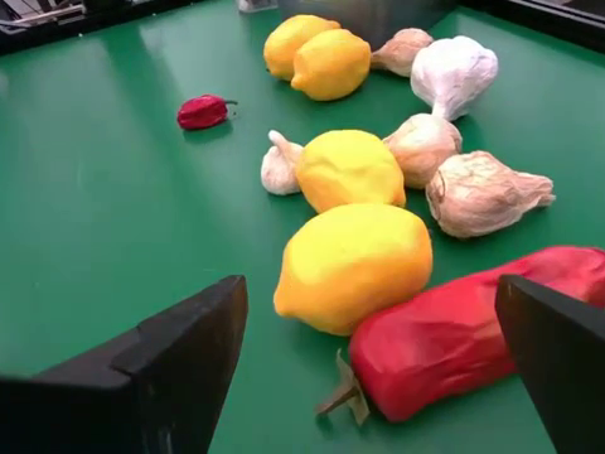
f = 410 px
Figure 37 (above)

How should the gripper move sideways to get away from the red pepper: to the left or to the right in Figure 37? Left.
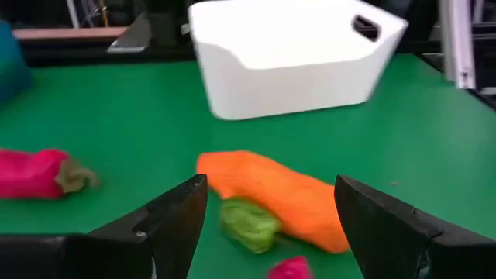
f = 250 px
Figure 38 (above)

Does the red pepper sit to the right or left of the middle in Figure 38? Left.
